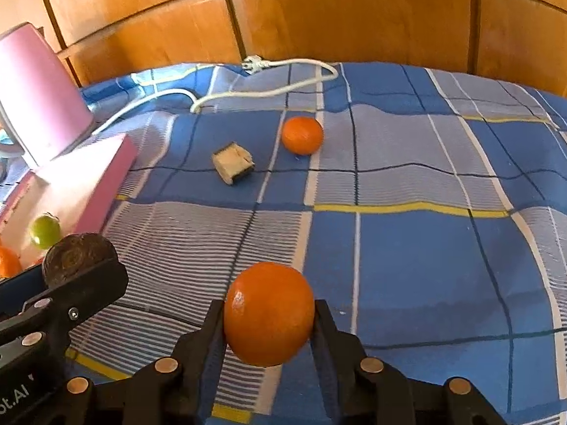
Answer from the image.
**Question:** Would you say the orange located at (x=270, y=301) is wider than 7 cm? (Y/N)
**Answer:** N.

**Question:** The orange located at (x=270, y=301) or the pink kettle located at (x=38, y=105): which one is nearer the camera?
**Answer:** The orange.

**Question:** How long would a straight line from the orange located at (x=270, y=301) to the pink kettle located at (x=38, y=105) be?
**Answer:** 46.0 cm.

